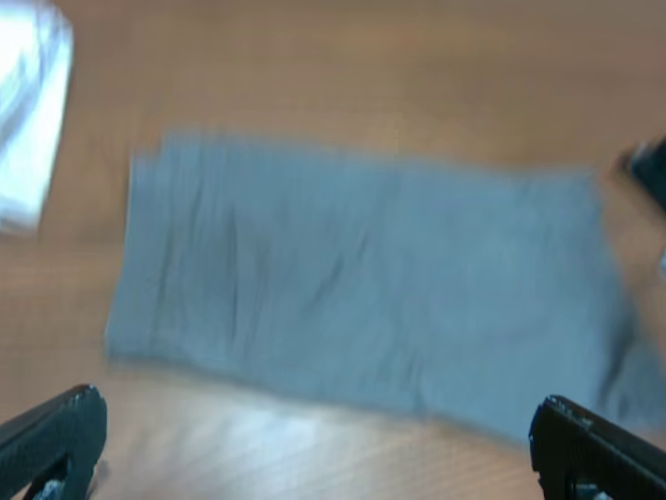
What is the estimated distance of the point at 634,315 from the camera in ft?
1.654

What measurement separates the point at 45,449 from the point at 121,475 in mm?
308

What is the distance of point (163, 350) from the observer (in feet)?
1.231

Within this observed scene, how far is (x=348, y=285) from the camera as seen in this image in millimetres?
442

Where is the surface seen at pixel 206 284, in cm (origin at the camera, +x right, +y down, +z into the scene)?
(-11.6, 3.1, 40.9)

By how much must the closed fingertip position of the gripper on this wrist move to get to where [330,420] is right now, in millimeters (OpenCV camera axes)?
(1, 110, 286)

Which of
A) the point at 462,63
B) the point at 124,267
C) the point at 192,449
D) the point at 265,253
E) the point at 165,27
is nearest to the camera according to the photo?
the point at 192,449

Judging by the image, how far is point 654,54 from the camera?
76.5 cm

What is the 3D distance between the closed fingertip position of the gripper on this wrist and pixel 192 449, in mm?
300

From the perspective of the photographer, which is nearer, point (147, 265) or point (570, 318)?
point (147, 265)

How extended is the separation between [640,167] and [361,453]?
533 millimetres

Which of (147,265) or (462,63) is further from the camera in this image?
(462,63)

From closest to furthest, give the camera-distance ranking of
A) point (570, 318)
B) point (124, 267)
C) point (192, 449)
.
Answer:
1. point (192, 449)
2. point (124, 267)
3. point (570, 318)

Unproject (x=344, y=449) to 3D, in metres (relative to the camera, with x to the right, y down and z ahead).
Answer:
(0.010, 0.166, 0.373)

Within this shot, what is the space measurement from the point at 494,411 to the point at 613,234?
29.1 cm

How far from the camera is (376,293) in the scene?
444 millimetres

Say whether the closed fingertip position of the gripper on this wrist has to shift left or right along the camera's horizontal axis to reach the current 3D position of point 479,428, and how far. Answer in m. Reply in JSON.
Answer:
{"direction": "right", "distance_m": 0.135}

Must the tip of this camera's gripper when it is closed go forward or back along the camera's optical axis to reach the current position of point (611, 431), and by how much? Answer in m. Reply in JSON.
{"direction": "back", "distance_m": 0.021}

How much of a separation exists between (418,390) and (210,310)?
0.201 metres

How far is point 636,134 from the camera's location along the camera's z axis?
2.148 ft

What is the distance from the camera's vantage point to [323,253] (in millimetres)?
451

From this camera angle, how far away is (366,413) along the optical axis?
1.282 feet

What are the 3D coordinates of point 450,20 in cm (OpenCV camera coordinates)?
(17.7, -34.6, 68.1)

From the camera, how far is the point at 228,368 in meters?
0.381

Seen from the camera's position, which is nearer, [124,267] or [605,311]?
[124,267]

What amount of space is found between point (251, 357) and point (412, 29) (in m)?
0.520

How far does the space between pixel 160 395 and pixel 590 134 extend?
0.632m
